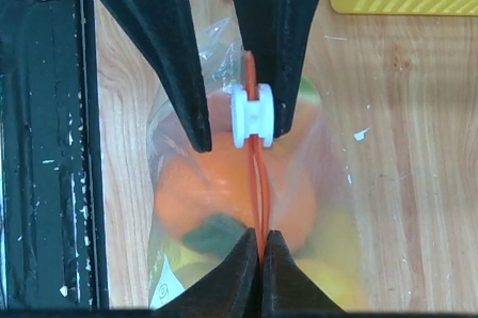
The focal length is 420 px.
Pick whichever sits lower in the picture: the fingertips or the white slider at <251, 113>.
The fingertips.
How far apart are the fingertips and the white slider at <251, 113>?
Approximately 56 mm.
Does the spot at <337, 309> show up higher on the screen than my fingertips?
No.
